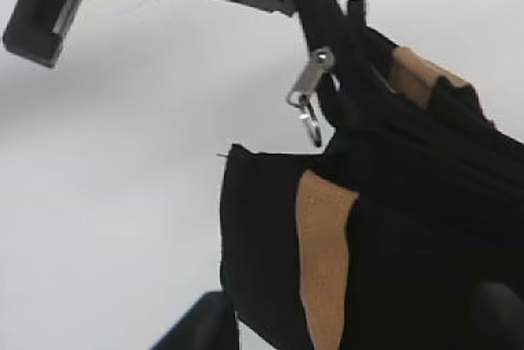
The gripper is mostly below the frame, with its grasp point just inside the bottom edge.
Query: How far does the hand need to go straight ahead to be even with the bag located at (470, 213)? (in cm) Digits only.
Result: 15.8
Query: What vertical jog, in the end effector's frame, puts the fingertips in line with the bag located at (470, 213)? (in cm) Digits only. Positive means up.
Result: -5.0
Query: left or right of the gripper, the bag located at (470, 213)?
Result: right
